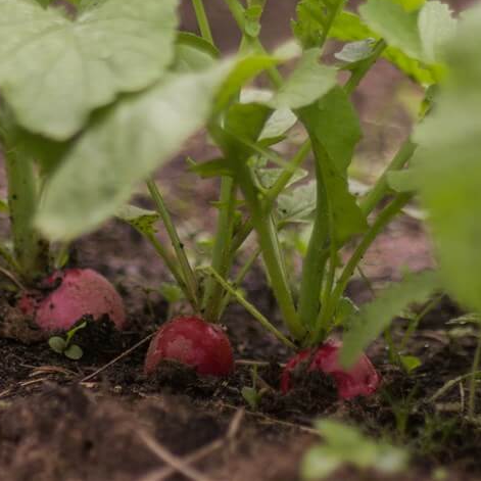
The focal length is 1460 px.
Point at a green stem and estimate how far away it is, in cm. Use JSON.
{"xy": [270, 253], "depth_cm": 40.8}
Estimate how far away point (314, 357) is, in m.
0.41
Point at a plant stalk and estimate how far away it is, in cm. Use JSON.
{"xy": [176, 244], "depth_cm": 43.0}
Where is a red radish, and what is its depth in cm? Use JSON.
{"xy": [74, 300], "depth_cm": 45.2}
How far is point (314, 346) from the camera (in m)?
0.41
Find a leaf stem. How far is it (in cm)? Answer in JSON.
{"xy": [221, 250], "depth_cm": 42.5}
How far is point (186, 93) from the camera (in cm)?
32.0
